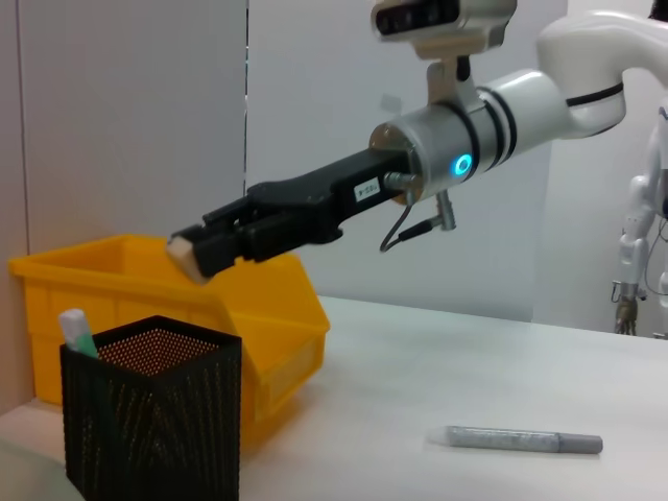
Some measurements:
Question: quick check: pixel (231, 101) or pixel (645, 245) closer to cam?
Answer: Pixel (231, 101).

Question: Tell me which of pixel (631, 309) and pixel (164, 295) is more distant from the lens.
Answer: Pixel (631, 309).

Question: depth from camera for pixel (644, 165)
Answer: 237.8 centimetres.

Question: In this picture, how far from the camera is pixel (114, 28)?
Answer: 58.5 centimetres.

